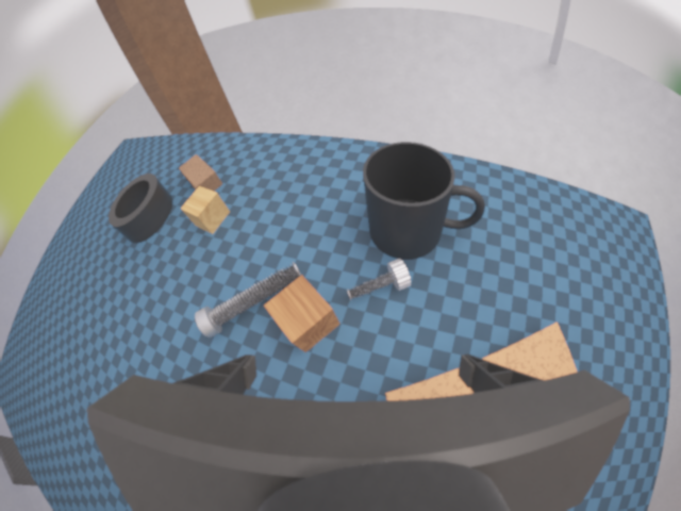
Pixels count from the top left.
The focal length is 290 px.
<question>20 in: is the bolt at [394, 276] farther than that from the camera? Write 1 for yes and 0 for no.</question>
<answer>0</answer>
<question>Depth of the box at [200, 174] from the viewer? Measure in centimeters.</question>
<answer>38.6 cm</answer>
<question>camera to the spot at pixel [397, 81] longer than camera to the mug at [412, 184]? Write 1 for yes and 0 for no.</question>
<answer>1</answer>
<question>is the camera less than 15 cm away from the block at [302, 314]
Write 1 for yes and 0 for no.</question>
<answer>0</answer>
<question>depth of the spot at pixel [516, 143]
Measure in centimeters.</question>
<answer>133.3 cm</answer>
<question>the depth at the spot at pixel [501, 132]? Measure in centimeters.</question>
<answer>138.8 cm</answer>
